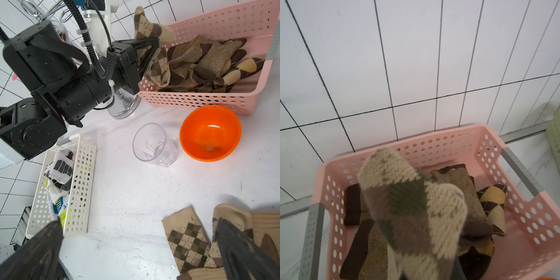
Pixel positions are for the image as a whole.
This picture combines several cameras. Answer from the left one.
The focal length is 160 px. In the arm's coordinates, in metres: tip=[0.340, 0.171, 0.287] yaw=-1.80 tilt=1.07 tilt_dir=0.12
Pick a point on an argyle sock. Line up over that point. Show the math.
Argyle sock: pixel (184, 237)
Where the gripper would land: (213, 232)
Offset right in the image ~ -0.058 m
Offset up in the image ~ -0.007 m
Image right, in the arm's axes = (cos(yaw), sin(yaw)) = (cos(-1.80), sin(-1.80)) = (-0.227, -0.974)
Image up, in the arm's axes = (-sin(yaw), cos(yaw)) = (0.974, -0.227)
Move = offset right * image right + offset up * image up = -0.058 * (-0.227, -0.974) + (-0.007) * (0.974, -0.227) = (0.006, 0.058) m
Goal = tip + move = (0.340, 0.171) + (0.006, 0.058) = (0.346, 0.229) m
Distance to move = sqrt(0.006**2 + 0.058**2) = 0.058 m
Lined up already (within 0.02 m)? 0.058 >= 0.02, so no
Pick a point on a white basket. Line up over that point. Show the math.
White basket: pixel (81, 184)
Where the gripper would land: (213, 232)
Offset right in the image ~ -0.346 m
Offset up in the image ~ 0.118 m
Image right, in the arm's axes = (cos(yaw), sin(yaw)) = (cos(-1.80), sin(-1.80)) = (-0.227, -0.974)
Image up, in the arm's axes = (-sin(yaw), cos(yaw)) = (0.974, -0.227)
Move = offset right * image right + offset up * image up = -0.346 * (-0.227, -0.974) + 0.118 * (0.974, -0.227) = (0.193, 0.310) m
Goal = tip + move = (0.340, 0.171) + (0.193, 0.310) = (0.533, 0.481) m
Distance to move = sqrt(0.193**2 + 0.310**2) = 0.365 m
Lined up already (within 0.02 m)? 0.365 >= 0.02, so no
